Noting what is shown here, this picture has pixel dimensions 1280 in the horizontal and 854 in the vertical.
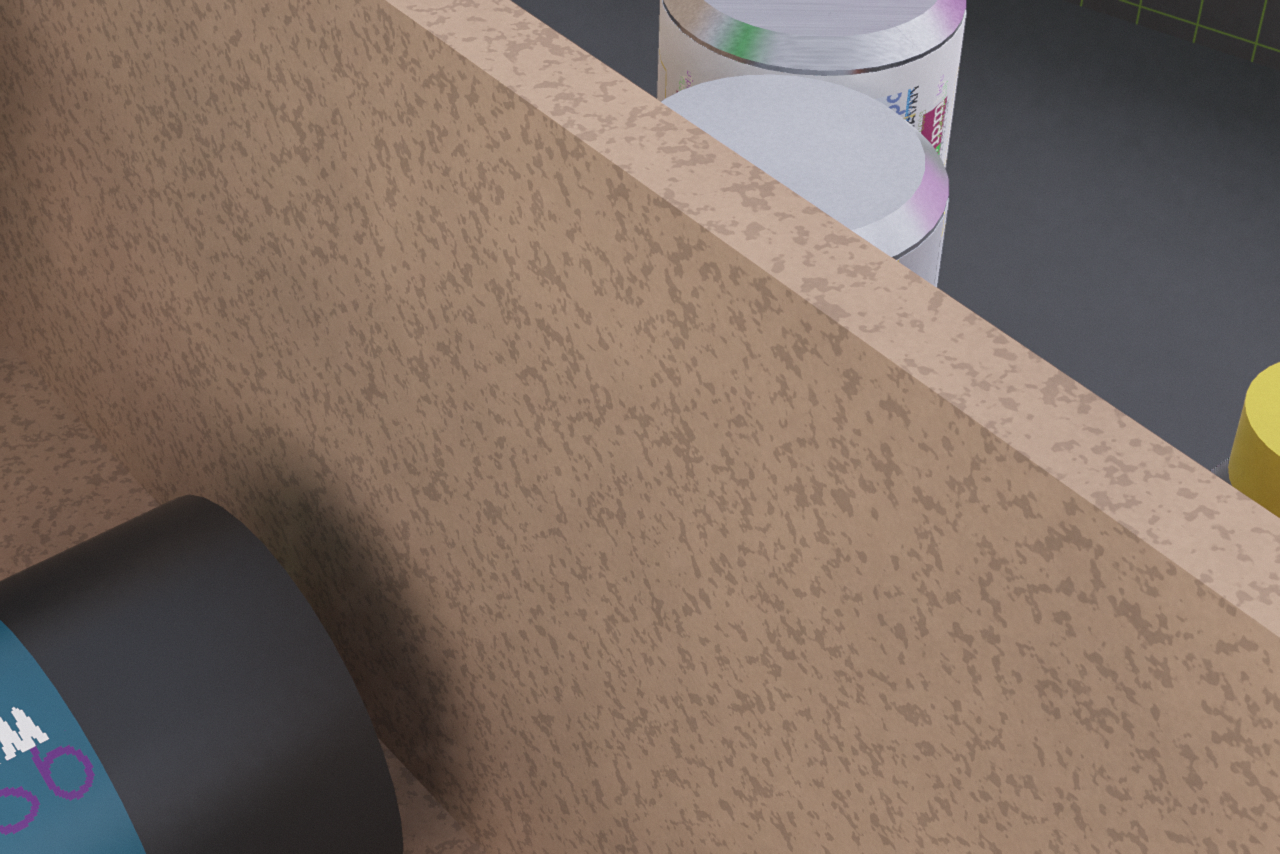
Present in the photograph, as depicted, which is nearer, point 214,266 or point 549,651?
point 549,651

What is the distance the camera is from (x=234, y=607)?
33.6cm

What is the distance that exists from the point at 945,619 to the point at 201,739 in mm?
128

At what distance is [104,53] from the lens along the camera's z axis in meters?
0.383

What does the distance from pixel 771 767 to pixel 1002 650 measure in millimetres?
62

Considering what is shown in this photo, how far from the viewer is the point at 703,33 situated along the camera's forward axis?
0.365 m

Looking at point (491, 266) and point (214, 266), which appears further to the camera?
point (214, 266)

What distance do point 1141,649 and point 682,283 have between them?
0.242 feet

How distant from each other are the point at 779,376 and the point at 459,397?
0.271ft

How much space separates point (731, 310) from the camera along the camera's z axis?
0.848 feet

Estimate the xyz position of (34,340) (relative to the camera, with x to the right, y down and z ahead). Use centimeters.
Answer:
(-13.5, -1.9, 48.5)

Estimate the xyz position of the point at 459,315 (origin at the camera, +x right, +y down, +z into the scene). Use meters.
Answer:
(-0.026, -0.016, 0.315)

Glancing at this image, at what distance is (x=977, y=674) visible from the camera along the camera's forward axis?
249 millimetres

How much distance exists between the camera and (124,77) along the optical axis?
1.246ft

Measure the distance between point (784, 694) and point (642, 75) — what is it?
1.131 feet

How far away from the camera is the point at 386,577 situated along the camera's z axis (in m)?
0.378

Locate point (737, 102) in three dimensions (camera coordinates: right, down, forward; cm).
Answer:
(1.5, -5.1, 34.3)

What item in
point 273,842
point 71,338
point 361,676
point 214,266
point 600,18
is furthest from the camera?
point 600,18

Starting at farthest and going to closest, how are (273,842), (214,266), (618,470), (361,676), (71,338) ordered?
(71,338)
(361,676)
(214,266)
(273,842)
(618,470)

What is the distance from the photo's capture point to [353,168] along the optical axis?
12.72 inches

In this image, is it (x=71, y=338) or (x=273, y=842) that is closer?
(x=273, y=842)

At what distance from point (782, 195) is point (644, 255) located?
0.064 feet

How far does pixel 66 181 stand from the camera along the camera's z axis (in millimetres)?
426
